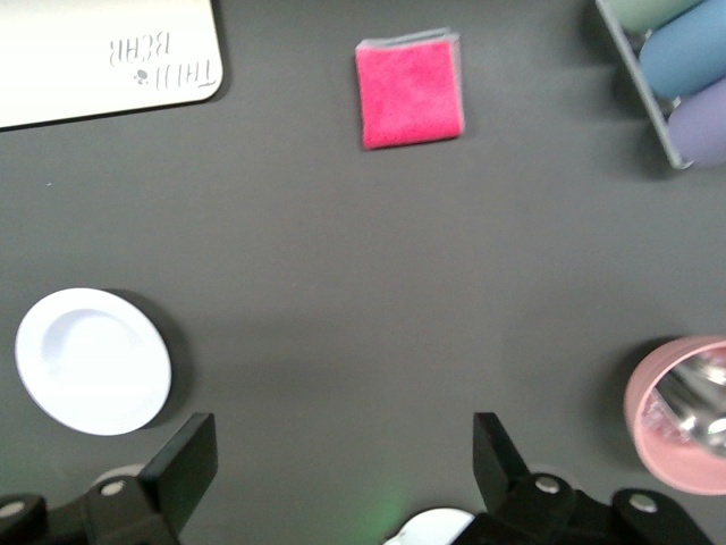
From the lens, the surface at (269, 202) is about 57.5 cm away.
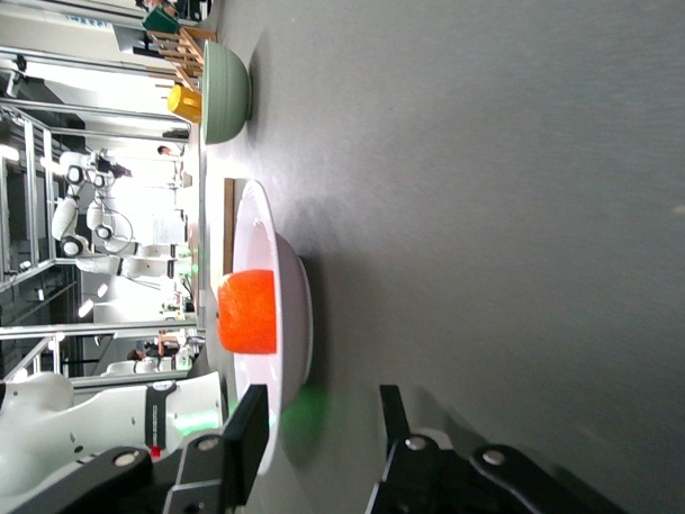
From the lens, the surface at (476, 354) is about 14.0 cm away.
